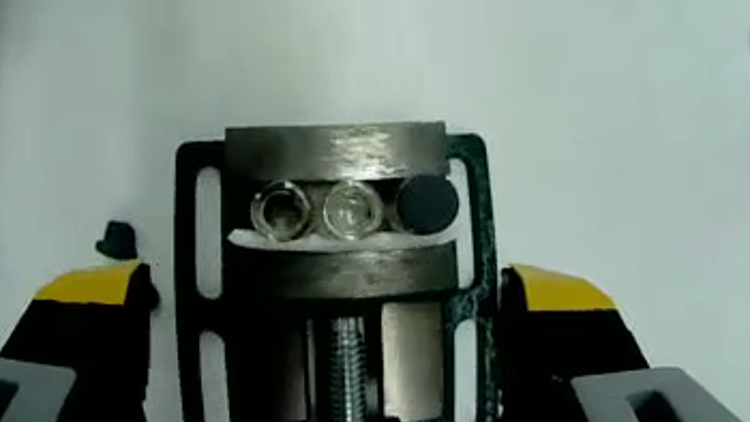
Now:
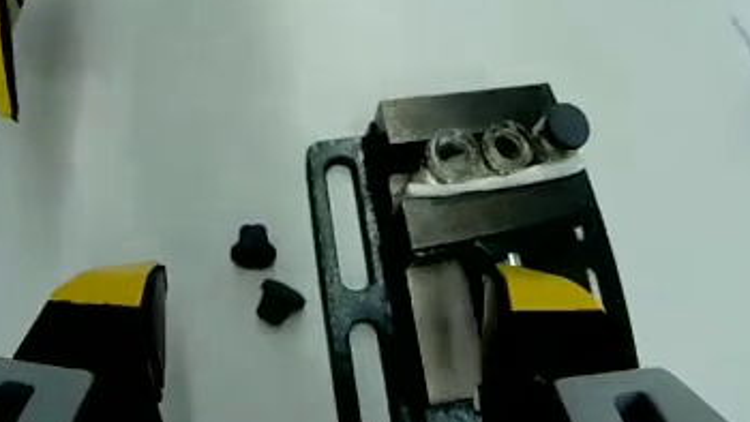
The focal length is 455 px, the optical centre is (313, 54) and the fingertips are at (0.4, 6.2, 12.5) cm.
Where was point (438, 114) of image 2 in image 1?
[286, 155]
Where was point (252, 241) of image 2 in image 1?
[116, 238]
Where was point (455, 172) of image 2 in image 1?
[284, 228]
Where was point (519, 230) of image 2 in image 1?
[359, 298]
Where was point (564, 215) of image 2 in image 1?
[415, 289]
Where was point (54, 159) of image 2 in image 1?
out of view
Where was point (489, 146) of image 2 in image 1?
[332, 205]
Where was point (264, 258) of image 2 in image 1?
[126, 254]
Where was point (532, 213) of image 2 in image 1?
[375, 282]
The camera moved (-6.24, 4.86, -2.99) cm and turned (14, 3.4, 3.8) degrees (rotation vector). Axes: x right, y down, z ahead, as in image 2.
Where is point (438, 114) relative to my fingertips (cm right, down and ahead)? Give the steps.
Match in image 1: (286, 155)
Lens distortion: small
Corrected for the turn = (286, 155) rotated by (-14, -3.4, -3.8) degrees = (266, 285)
Parallax in x = 266 - 438 = -172 px
Pixels from centre = 266 - 313 = -47 px
Depth = (focal length × move right - pixels from centre × move ahead) / parallax = (455 × (-6.24) - (-47) × (-2.99)) / (-172) = (-2839.2 - 140.53) / (-172) = -2979.73 / (-172) = 17.3 cm
Right of the camera ≈ 4.9 cm
Down from the camera ≈ 2.4 cm
From the fingertips = (right, down, depth) - fingertips = (4.9, 2.4, 17.3) - (0.4, 6.2, 12.5) = (4.5, -3.8, 4.8) cm
Between the fingers? no
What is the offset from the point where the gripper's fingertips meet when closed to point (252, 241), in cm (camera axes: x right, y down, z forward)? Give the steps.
Match in image 1: (116, 238)
Lens distortion: too large to triangulate
Depth ≈ 17.1 cm
Right of the camera ≈ -2.4 cm
Down from the camera ≈ 7.5 cm
From the fingertips = (right, down, depth) - fingertips = (-2.4, 7.5, 17.1) - (0.4, 6.2, 12.5) = (-2.8, 1.3, 4.6) cm
Between the fingers? no
